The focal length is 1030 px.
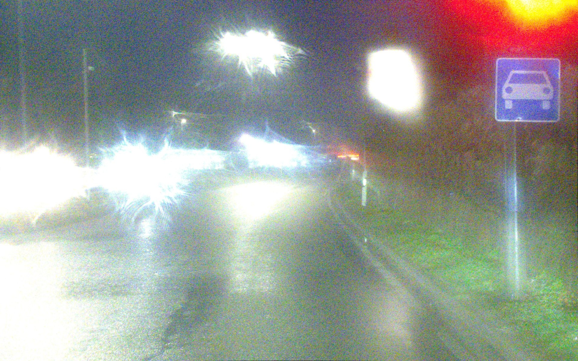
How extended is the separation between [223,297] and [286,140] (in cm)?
5964

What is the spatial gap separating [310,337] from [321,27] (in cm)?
1622

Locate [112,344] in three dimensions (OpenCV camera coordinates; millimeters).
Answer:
(-1413, 1349, 8328)

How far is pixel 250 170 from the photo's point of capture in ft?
232

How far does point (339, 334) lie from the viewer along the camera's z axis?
29.8ft

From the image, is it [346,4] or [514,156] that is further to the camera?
[346,4]

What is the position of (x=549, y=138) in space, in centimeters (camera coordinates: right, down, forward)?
(300, -43, 1177)

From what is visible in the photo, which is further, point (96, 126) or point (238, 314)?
point (96, 126)

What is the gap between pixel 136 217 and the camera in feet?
87.0

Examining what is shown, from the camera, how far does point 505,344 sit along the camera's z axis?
8652mm

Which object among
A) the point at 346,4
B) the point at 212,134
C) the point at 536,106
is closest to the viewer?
the point at 536,106

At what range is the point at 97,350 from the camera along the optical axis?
8.15 meters

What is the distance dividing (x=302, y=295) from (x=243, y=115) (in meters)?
59.5

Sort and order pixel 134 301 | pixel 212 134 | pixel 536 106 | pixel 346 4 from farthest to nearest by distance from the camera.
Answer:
pixel 212 134
pixel 346 4
pixel 134 301
pixel 536 106

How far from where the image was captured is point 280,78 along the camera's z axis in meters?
70.4

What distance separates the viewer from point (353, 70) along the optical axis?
80.5ft

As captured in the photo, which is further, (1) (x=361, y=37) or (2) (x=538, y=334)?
(1) (x=361, y=37)

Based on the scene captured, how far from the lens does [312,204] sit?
70732 mm

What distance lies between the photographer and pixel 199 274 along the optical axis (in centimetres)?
1358

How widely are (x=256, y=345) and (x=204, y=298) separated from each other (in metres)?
2.74

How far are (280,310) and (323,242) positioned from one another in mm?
8948

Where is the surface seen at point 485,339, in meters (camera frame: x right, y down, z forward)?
(1.77, 1.45, 9.22)

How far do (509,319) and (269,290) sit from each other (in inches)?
137
